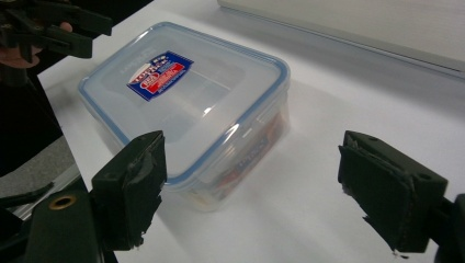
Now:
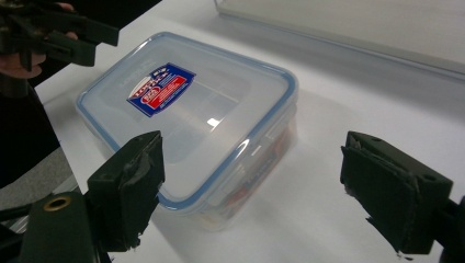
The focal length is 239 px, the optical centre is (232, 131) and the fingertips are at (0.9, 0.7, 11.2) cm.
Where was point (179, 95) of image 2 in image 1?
[177, 81]
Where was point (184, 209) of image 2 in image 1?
[176, 185]
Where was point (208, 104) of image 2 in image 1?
[202, 91]
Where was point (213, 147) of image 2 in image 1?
[204, 130]
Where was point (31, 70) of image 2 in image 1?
[31, 60]
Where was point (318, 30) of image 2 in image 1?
[316, 24]
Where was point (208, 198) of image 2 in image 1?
[200, 175]
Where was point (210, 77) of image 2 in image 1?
[206, 65]
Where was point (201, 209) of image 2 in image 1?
[193, 186]
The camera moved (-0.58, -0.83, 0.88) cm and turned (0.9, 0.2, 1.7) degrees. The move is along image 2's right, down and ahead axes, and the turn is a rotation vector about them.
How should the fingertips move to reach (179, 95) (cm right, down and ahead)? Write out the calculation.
Same point in image 1: (177, 81)
Lens distortion: small
Without the rotation = (177, 81) rotated by (-0.9, -0.2, -1.7) degrees = (175, 87)
Disparity in y = 87 - 95 = -8 px, too small to triangulate
Depth ~ 18.3 cm
Right of the camera = (x - centre x) * depth / focal length = (179 - 232) * 18.3 / 239 = -4.1 cm
Down from the camera = (y - centre y) * depth / focal length = (95 - 131) * 18.3 / 239 = -2.8 cm
From the fingertips = (right, down, depth) - fingertips = (-4.1, -2.8, 18.3) - (0.9, 0.7, 11.2) = (-5.0, -3.5, 7.1) cm
Is that point where the fingertips would close? no
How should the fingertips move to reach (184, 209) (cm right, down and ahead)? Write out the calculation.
Same point in image 1: (176, 185)
Lens distortion: small
Without the rotation = (176, 185) rotated by (-0.9, -0.2, -1.7) degrees = (177, 191)
Disparity in y = 191 - 209 = -18 px
Pixels from centre = 191 - 131 = 60 px
Depth = (focal length * move down - pixels from centre * move ahead) / disparity = (239 * (-0.83) - 60 * 0.88) / (-18) = (-198.37 - 52.8) / (-18) = -251.17 / (-18) = 14.0 cm
Right of the camera = (x - centre x) * depth / focal length = (184 - 232) * 14.0 / 239 = -2.8 cm
Down from the camera = (y - centre y) * depth / focal length = (209 - 131) * 14.0 / 239 = 4.6 cm
From the fingertips = (right, down, depth) - fingertips = (-2.8, 4.6, 14.0) - (0.9, 0.7, 11.2) = (-3.7, 3.9, 2.8) cm
Is that point where the fingertips would close? no
